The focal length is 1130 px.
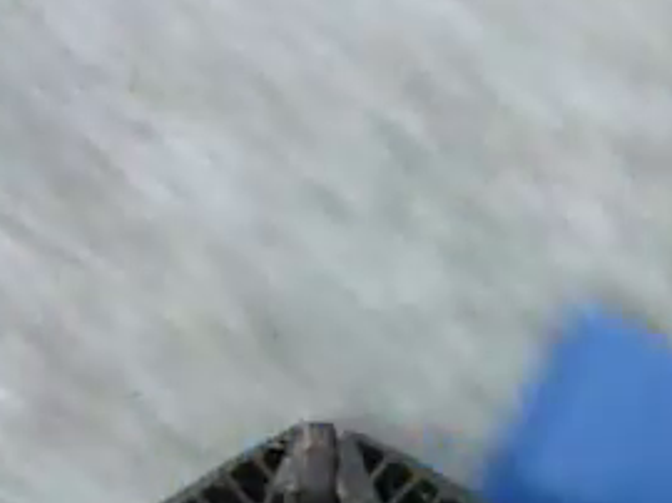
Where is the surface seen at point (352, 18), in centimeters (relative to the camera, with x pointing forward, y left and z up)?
(12.8, -0.2, 2.6)

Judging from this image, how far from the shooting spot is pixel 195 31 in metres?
0.128

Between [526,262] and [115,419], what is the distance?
0.048m

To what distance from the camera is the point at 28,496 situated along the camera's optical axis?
0.120 meters

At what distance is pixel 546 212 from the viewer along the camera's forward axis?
0.413 feet

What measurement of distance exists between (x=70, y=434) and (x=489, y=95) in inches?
2.32

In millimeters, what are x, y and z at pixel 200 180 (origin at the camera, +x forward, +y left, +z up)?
(126, 15, 8)

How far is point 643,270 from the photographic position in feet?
0.410

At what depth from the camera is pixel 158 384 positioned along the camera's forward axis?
123 mm

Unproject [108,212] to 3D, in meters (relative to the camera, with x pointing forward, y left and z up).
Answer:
(0.126, 0.025, 0.004)

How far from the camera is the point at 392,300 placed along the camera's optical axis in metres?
0.125

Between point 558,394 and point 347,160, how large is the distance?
0.035 meters

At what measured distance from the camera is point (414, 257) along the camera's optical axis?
0.411 ft

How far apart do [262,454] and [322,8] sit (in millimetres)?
50

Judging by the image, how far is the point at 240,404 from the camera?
0.403 ft

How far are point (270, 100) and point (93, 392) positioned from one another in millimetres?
37

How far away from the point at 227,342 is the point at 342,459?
1.9 centimetres

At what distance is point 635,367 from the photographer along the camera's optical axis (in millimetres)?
123
